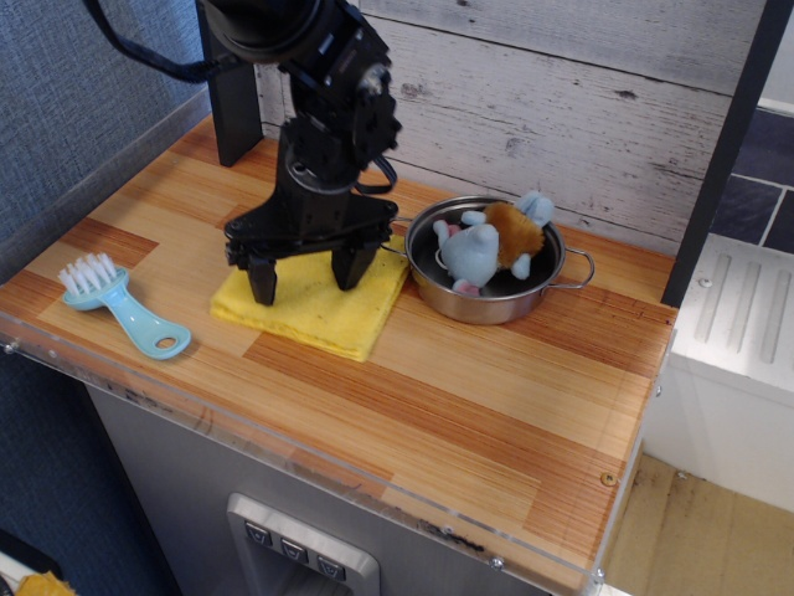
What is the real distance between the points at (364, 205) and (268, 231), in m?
0.062
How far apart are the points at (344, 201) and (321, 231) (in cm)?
2.5
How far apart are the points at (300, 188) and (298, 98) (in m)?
0.047
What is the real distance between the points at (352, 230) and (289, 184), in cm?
5.6
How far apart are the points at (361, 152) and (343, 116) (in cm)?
2.0
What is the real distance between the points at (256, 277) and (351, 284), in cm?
7.0
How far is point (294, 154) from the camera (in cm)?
39.9
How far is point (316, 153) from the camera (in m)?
0.386
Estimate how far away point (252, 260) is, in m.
0.430
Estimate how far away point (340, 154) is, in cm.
38.1
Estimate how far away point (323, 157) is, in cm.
38.5
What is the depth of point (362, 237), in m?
0.455
